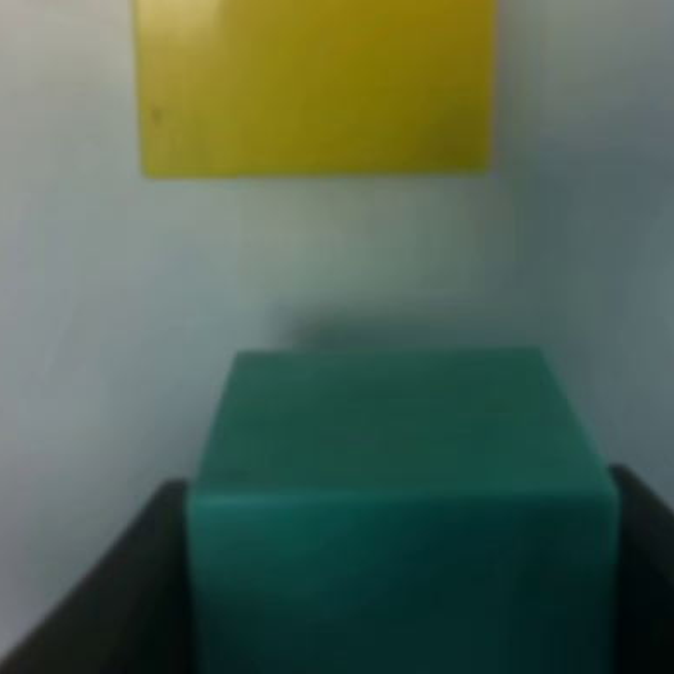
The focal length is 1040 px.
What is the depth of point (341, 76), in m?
0.119
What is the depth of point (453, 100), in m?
0.121
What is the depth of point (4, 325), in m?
0.158
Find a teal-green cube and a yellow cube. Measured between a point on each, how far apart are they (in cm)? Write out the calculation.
Teal-green cube: pixel (399, 502), depth ≈ 10.2 cm
Yellow cube: pixel (315, 12), depth ≈ 11.8 cm
Offset in the image plane ≈ 5.2 cm
Depth offset = 11.8 − 10.2 = 1.6 cm
Distance = √(offset in the image plane² + depth offset²) = √(5.2² + 1.6²) = 5.4 cm
